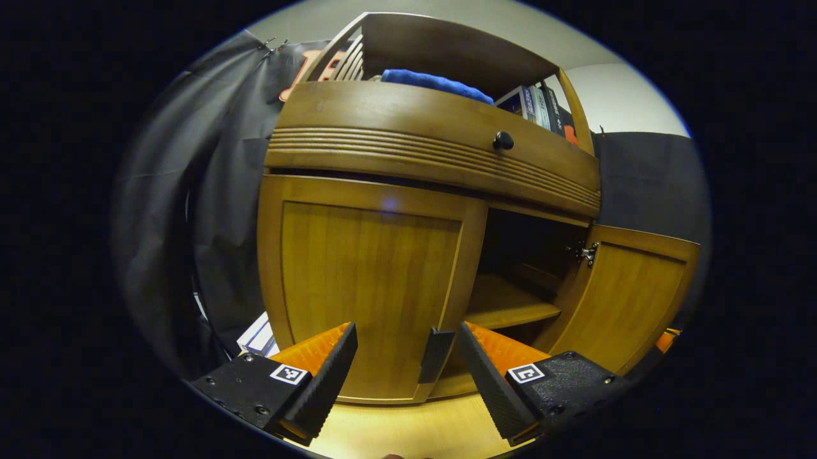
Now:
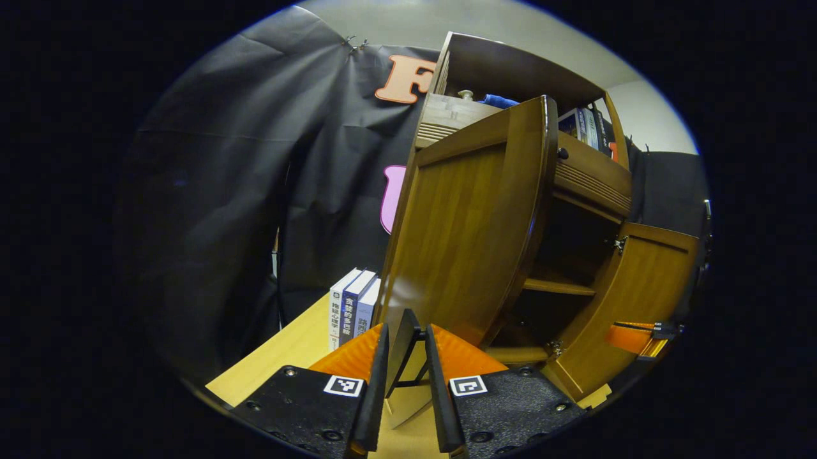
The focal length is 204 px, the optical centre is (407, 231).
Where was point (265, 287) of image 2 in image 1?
[201, 329]
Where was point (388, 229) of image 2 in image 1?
hidden
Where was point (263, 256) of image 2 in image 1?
[186, 299]
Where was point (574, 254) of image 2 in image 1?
[527, 264]
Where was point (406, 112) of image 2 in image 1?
hidden
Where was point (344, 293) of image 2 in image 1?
[248, 349]
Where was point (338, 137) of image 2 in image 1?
[236, 154]
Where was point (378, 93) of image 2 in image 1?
[282, 95]
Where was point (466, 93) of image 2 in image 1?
[375, 80]
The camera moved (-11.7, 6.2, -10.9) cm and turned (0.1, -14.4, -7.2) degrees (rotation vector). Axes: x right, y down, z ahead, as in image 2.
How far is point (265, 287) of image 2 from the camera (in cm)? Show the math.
In image 1: (201, 329)
Lens distortion: too large to triangulate
Depth ≈ 57.9 cm
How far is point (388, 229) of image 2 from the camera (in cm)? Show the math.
In image 1: hidden, so can't triangulate
Depth ≈ 73.8 cm
